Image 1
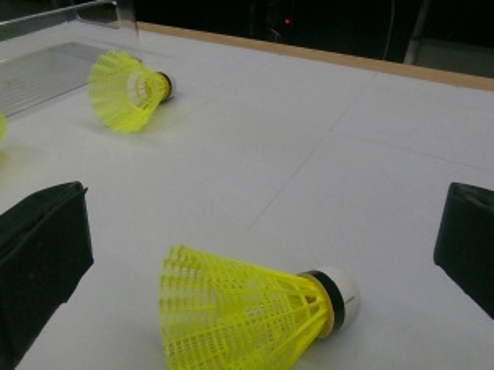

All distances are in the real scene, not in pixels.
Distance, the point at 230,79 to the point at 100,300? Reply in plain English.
approx 10.8 inches

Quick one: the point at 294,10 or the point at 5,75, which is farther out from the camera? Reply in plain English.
That's the point at 294,10.

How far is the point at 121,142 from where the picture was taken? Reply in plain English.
The point at 121,142 sits about 10.9 inches away.

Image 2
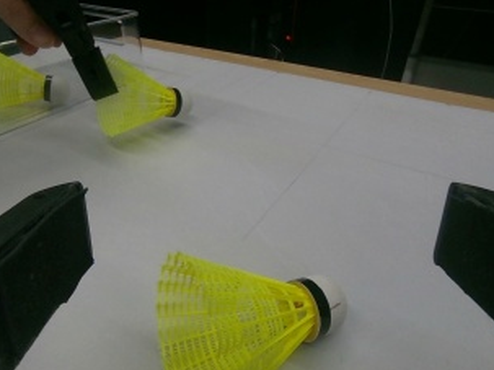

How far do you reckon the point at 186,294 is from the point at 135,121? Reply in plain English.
Around 7.5 inches, point to point.

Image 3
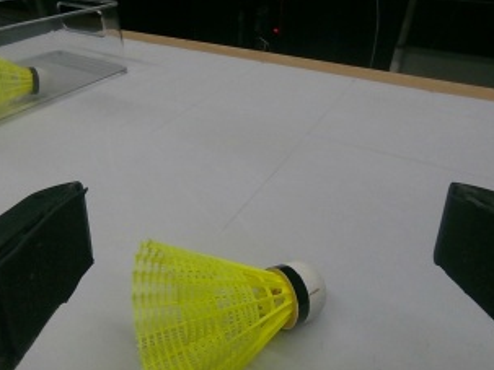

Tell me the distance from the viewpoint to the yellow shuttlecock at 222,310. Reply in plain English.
That's 4.6 inches.

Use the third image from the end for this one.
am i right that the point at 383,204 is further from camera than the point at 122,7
No

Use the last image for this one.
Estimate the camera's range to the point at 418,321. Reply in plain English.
6.6 inches from the camera.

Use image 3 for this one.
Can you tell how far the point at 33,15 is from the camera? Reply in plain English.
It's 16.8 inches away.

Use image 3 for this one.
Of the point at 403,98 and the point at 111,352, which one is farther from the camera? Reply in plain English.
Farther: the point at 403,98

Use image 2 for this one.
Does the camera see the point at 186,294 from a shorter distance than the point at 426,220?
Yes

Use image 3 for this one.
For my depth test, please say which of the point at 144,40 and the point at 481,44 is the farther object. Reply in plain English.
The point at 481,44 sits farther back.

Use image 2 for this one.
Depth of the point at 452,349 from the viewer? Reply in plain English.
About 6.5 inches.

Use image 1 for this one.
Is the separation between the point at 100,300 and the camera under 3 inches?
No

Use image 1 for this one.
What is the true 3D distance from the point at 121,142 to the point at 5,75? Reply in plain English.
Close to 4.7 inches.

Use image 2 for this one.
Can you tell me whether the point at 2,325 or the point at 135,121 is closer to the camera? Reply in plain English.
The point at 2,325 is closer.

